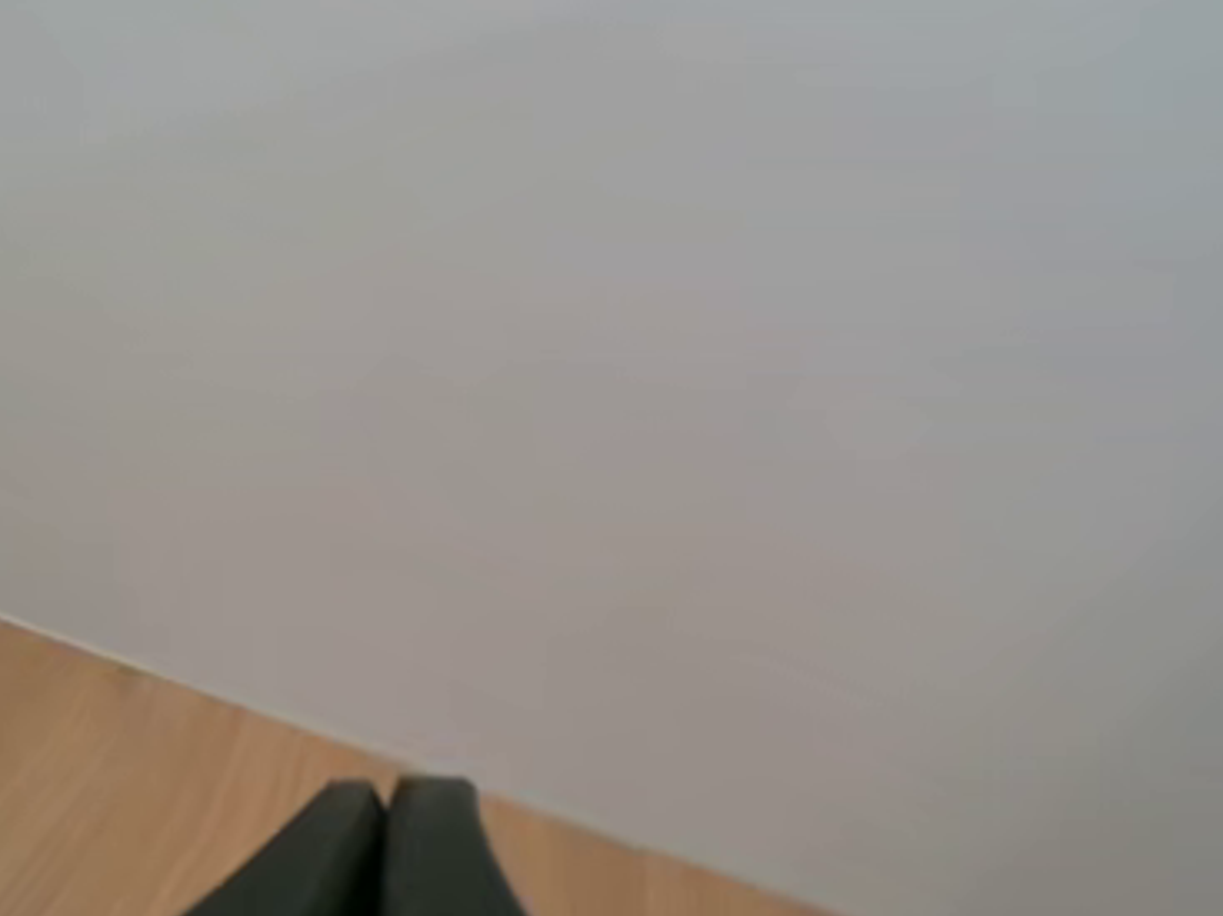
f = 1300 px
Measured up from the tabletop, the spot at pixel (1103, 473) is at 8.0 in.
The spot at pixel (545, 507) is 4.6 in above the tabletop.
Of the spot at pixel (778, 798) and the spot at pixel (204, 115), the spot at pixel (204, 115) is higher.
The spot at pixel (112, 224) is 6.3 in above the tabletop.
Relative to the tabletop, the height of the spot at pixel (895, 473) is 7.0 in.
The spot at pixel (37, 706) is 0.0 in above the tabletop.
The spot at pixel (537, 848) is 0.0 in above the tabletop.
